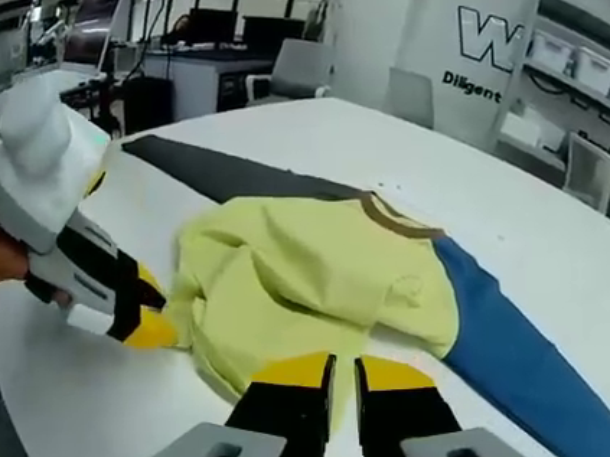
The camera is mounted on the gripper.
Please estimate how far the garment located at (x=319, y=289) lies from the table located at (x=550, y=245). Tell me briefly.
Answer:
That's roughly 462 millimeters.
What's the distance to the surface at (x=328, y=87) from the camera position? Tell me briefly.
Answer:
The camera is 1976 millimeters from the surface at (x=328, y=87).
Please tell me the depth of the table located at (x=550, y=245) as seen from the camera. Tell me briefly.
Answer:
Estimated at 422 millimeters.
Which is nearer in depth, the surface at (x=279, y=253) or the garment located at (x=319, y=289)? Tell me briefly.
Answer:
The garment located at (x=319, y=289), it seems.
Give me the depth of the surface at (x=201, y=270). Tell me briefly.
Answer:
The depth is 268 millimeters.
Depth of the surface at (x=319, y=127) from the viewer? Tell me briefly.
Answer:
Close to 723 millimeters.
